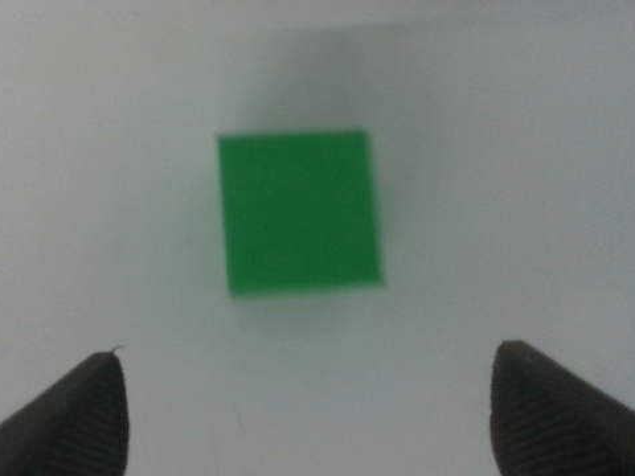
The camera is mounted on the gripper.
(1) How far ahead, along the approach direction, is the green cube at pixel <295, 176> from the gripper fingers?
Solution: 8.8 centimeters
